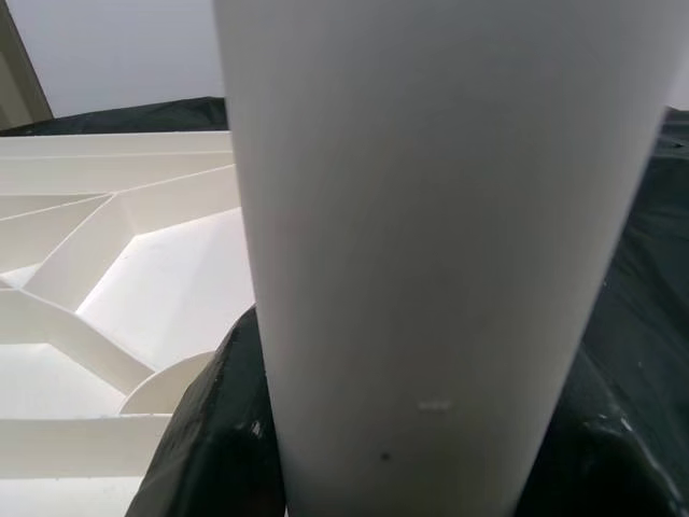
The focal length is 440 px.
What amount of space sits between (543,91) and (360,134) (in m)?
0.02

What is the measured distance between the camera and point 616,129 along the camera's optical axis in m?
0.05

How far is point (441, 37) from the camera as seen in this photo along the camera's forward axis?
0.143 feet

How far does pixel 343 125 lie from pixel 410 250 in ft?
0.06

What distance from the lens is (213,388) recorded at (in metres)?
0.06

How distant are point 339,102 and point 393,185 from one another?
1.1 centimetres

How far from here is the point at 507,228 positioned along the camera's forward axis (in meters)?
0.05

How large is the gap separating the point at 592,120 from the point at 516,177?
0.01 metres

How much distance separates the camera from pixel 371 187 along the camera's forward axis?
0.05 metres

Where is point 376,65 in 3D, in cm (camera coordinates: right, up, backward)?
(0.3, 2.0, -4.6)

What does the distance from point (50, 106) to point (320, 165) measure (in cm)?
61.7

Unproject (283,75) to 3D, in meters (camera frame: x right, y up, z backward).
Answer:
(-0.007, 0.020, -0.050)

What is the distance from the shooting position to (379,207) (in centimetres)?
5.3

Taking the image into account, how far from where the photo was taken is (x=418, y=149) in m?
0.05

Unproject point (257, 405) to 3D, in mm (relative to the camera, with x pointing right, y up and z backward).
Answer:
(-12, -20, -58)

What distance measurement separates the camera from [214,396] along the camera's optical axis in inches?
2.36

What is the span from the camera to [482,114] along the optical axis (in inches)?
1.85
